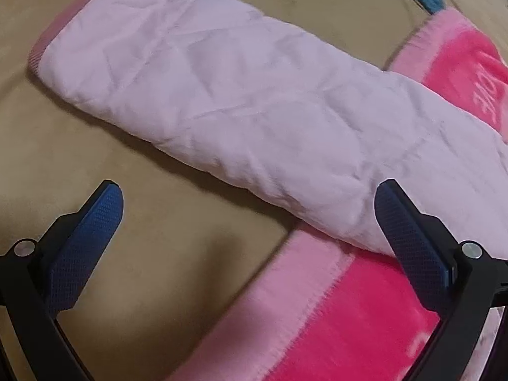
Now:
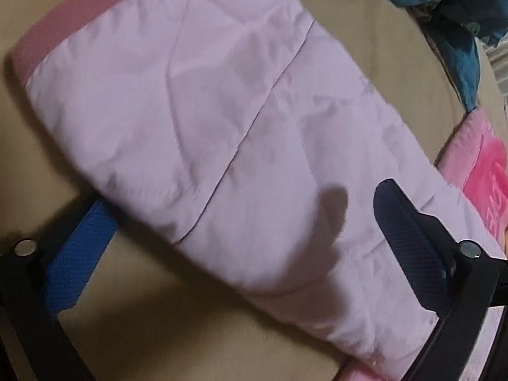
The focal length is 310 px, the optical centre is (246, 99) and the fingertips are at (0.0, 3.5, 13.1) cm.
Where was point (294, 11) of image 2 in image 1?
out of view
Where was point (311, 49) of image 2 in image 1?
[195, 6]
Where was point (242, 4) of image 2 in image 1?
out of view
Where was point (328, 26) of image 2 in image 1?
out of view
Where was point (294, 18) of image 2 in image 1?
out of view
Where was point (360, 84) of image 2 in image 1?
[245, 18]
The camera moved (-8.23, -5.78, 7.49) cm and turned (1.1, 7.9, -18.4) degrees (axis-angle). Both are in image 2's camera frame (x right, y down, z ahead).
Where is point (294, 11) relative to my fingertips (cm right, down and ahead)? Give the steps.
Same point in image 1: out of view, so can't triangulate
Estimated depth ≈ 17.1 cm
Right of the camera ≈ 2.7 cm
Down from the camera ≈ -5.0 cm
Offset = (right, down, depth) − fingertips = (2.7, -5.0, 17.1) − (0.0, 3.5, 13.1) = (2.7, -8.5, 4.0) cm
Would closing now pinch that exact spot? no
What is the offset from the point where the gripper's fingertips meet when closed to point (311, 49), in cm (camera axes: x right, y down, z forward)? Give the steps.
Same point in image 1: (195, 6)
Lens distortion: small
Without the rotation = (195, 6) rotated by (-1.1, -7.9, 18.4) degrees = (183, -8)
Shift in x = 183 − 311 = -128 px
Pixels from centre = 183 − 246 = -63 px
Depth = (focal length × move right − pixels from centre × move ahead) ÷ shift = (310 × (-8.23) − (-63) × 7.49) ÷ (-128) = (-2551.3 − (-471.87)) ÷ (-128) = -2079.43 ÷ (-128) = 16.2 cm
Right of the camera = (x − centre x) × depth ÷ focal length = (311 − 246) × 16.2 ÷ 310 = 3.4 cm
Down from the camera = (y − centre y) × depth ÷ focal length = (49 − 99) × 16.2 ÷ 310 = -2.6 cm
Offset = (right, down, depth) − fingertips = (3.4, -2.6, 16.2) − (0.0, 3.5, 13.1) = (3.4, -6.1, 3.1) cm
Would closing now pinch that exact spot? no
